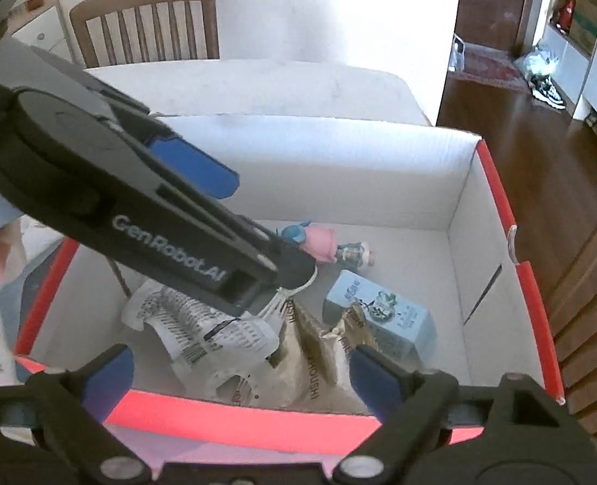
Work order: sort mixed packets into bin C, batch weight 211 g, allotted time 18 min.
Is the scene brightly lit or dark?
Brightly lit
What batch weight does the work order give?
211 g
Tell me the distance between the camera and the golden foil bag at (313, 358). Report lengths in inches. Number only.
9.8
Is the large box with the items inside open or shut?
Open
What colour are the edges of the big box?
Red
